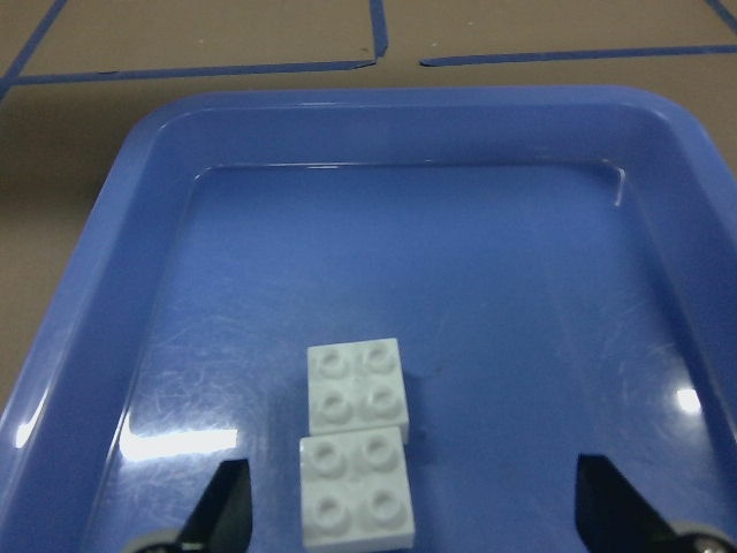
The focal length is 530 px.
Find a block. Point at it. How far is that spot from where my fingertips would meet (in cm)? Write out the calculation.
Where the fingertips would meet: pixel (411, 473), depth ≈ 16.0 cm
Block: pixel (357, 501), depth ≈ 16.0 cm
Ahead = object depth - fingertip depth = 16.0 - 16.0 = 0.0 cm
Right of the fingertips ≈ -1.6 cm
Down from the fingertips ≈ 0.9 cm
Distance = sqrt(ahead^2 + right^2 + down^2) = sqrt(0.0^2 + (-1.6)^2 + 0.9^2) = 1.8 cm
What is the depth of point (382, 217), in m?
0.257
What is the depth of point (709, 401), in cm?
19.4
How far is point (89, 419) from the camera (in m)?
0.185
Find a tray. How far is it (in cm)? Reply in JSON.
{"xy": [538, 236], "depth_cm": 24.6}
